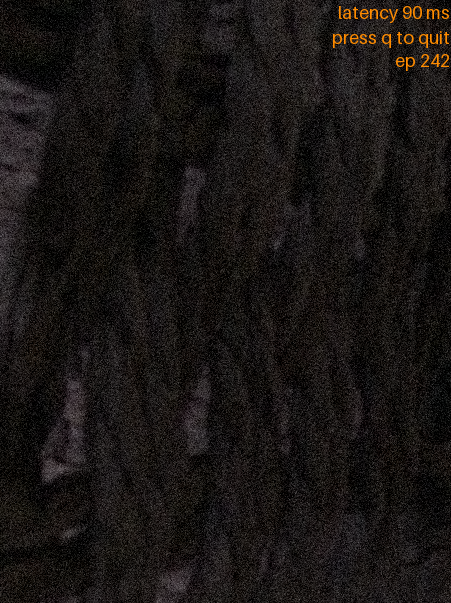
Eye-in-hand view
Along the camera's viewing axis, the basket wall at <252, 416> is 5.9 centimetres out.
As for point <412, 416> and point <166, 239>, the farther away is point <412, 416>.
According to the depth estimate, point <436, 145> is 7.2 centimetres from the camera.
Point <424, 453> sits 8.5 centimetres from the camera.
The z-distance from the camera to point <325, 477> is 6.4 centimetres.
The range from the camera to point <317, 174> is 6.1 centimetres.
